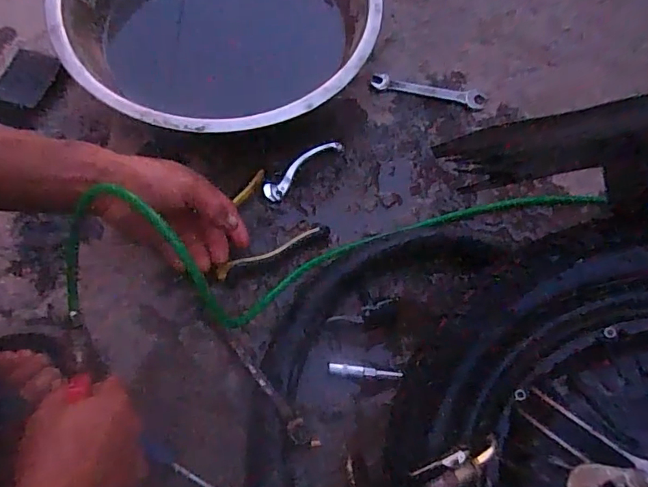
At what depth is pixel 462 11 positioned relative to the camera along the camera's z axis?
0.708 meters

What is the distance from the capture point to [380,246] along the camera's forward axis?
538 mm

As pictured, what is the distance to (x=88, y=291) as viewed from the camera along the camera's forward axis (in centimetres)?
52.9

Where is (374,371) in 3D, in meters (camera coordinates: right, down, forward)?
(0.053, 0.134, 0.503)

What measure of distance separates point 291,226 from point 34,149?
0.274 metres

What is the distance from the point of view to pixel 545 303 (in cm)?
49.8

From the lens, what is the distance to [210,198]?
0.459m

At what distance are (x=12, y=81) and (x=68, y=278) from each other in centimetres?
27.3

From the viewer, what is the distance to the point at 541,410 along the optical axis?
309 millimetres

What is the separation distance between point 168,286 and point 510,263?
1.224 feet

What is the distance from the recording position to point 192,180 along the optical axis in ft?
1.470

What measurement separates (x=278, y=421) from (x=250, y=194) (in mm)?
254

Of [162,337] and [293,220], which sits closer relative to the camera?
[162,337]

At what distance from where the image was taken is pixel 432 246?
534 mm

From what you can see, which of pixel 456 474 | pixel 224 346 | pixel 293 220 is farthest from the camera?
pixel 293 220

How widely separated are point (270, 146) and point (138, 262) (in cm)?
22.0

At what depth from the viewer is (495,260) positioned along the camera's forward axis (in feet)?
1.717

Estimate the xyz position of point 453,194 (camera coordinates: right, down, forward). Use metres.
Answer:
(0.160, -0.060, 0.591)

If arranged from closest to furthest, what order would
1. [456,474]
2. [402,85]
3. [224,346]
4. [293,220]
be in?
[456,474]
[224,346]
[293,220]
[402,85]

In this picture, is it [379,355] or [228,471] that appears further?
[379,355]

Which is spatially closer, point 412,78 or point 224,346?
point 224,346

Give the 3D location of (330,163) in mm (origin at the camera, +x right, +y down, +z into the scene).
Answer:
(8, -98, 591)

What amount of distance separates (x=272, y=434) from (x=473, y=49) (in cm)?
57.2
